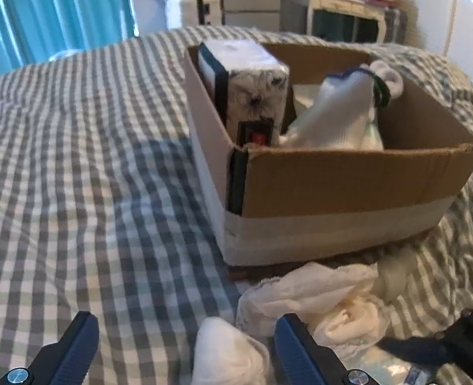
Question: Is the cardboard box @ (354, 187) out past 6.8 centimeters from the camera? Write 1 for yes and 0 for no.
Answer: 1

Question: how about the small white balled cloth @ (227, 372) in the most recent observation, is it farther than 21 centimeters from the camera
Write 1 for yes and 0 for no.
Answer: 0

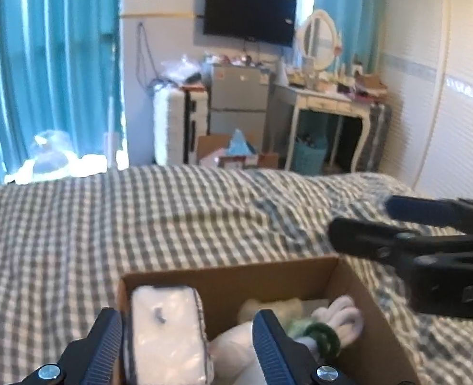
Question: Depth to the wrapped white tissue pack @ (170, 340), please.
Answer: roughly 15.8 centimeters

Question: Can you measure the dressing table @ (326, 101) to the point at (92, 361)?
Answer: roughly 219.1 centimeters

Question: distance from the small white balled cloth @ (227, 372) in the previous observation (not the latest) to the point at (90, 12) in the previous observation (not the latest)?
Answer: roughly 229.4 centimeters

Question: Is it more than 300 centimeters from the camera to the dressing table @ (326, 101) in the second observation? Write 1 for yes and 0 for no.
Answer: 0

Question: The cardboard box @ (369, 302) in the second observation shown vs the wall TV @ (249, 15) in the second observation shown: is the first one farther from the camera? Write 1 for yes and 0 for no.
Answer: 0

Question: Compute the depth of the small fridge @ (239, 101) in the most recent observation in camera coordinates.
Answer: roughly 187.0 centimeters

